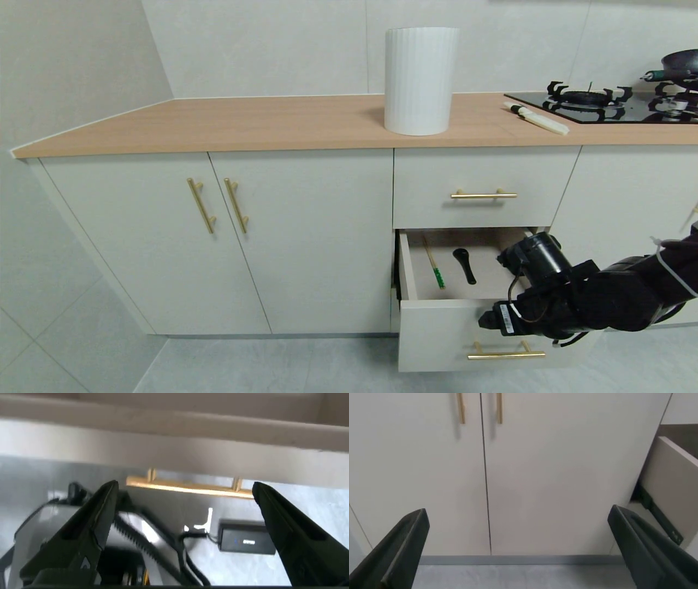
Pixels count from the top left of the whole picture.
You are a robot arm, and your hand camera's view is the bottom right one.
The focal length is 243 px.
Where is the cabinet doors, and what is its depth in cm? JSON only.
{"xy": [489, 454], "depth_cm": 61.0}
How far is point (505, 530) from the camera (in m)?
0.786
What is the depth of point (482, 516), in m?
0.743
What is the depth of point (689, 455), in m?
0.516
